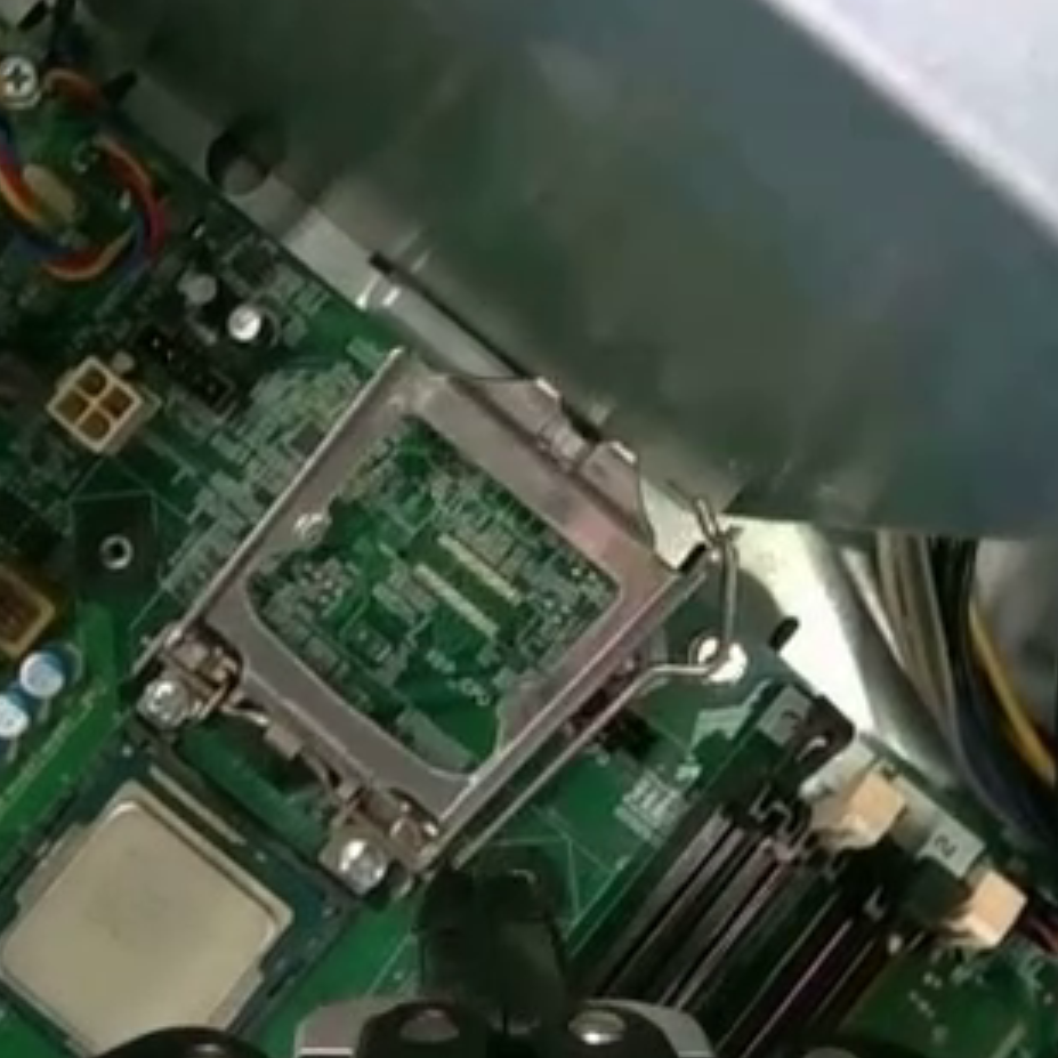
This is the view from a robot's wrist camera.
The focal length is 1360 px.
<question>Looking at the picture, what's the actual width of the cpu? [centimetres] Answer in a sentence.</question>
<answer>It's about 3.5 cm across.</answer>
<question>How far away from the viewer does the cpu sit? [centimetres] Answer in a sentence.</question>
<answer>The cpu sits about 18.8 cm away.</answer>
